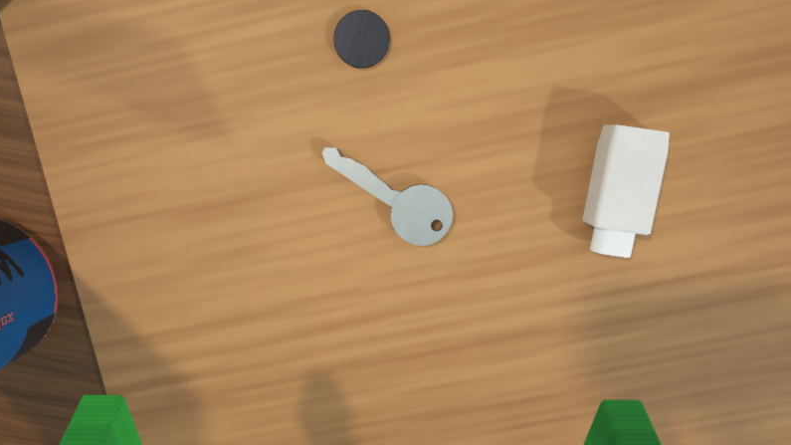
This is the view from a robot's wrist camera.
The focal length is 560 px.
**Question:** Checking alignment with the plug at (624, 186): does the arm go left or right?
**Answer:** Right.

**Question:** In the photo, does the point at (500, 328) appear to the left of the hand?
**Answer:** No.

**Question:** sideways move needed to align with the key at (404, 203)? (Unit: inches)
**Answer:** Right 0.5 inches.

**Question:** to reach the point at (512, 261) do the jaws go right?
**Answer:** Yes.

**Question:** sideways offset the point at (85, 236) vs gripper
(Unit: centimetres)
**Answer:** Left 9.8 centimetres.

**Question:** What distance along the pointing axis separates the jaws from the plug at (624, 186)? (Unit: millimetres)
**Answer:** 75 millimetres.

